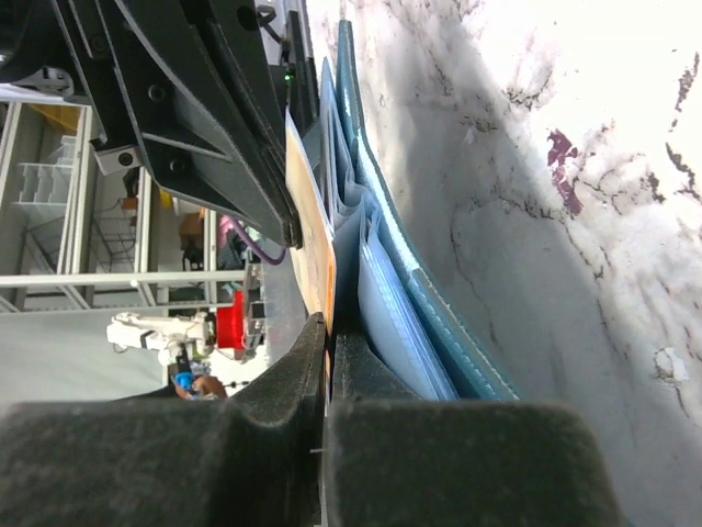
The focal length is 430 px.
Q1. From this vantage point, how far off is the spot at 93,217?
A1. roughly 219.5 centimeters

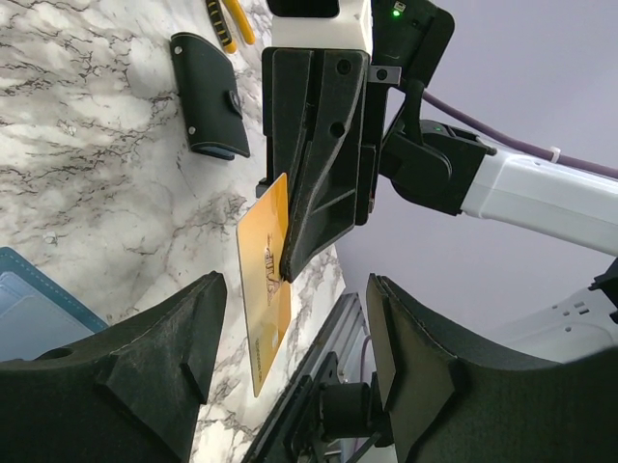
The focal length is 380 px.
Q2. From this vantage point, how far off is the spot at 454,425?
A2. roughly 6.2 centimeters

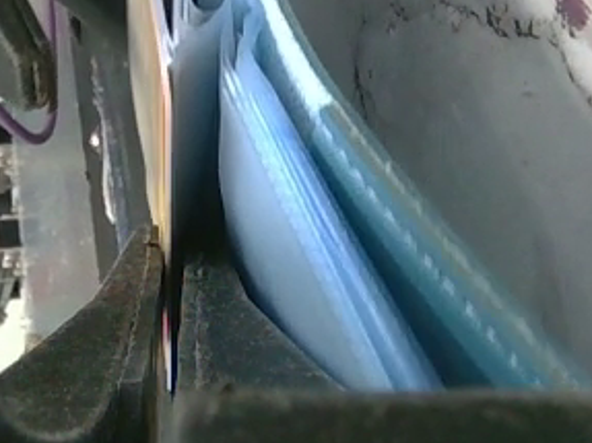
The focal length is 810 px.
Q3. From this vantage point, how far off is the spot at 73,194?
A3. roughly 51.2 centimeters

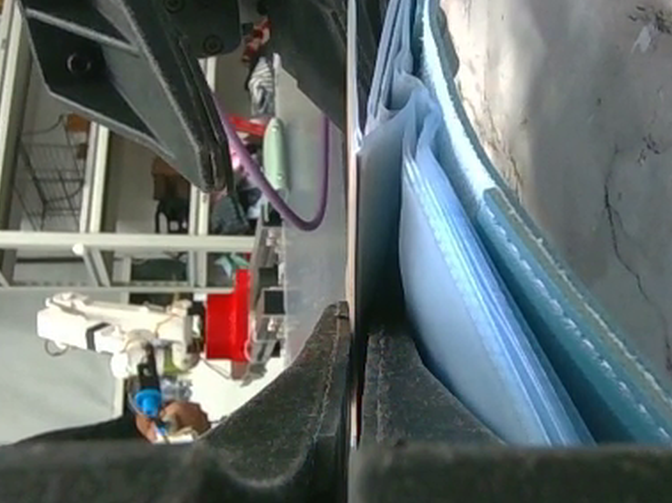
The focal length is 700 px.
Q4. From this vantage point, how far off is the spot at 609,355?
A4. roughly 7.4 centimeters

